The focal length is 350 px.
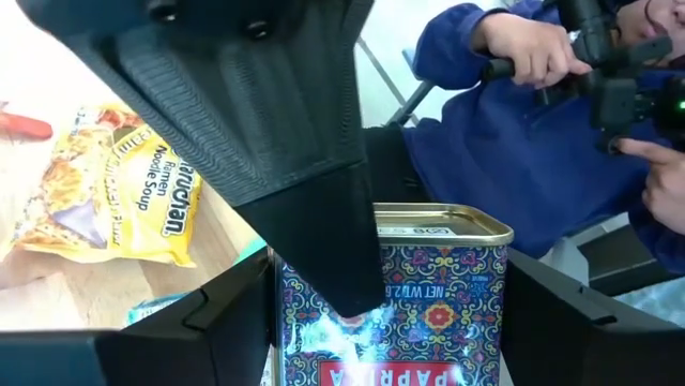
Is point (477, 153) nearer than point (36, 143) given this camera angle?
No

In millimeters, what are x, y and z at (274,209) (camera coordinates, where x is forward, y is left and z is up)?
(68, 14, -3)

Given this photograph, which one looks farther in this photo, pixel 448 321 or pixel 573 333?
pixel 448 321

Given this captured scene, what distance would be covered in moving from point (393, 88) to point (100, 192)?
2.33m

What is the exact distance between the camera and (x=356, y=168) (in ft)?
0.23

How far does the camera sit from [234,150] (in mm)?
63

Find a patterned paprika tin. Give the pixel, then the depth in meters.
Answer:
(428,290), 0.082 meters

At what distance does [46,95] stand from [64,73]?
3.3 cm

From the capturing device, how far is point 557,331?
0.218 feet

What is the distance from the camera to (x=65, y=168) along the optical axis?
0.25 metres

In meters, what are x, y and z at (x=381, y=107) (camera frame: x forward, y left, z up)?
(2.188, -0.227, 0.556)

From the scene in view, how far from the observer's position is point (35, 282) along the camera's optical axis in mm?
237

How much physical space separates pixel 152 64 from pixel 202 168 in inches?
0.73

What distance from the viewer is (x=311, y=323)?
0.08 m

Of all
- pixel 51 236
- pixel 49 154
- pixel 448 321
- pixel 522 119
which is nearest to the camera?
pixel 448 321

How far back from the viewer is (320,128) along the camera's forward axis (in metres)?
0.07

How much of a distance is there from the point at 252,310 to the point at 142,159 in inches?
9.85

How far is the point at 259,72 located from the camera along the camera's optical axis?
0.06 m
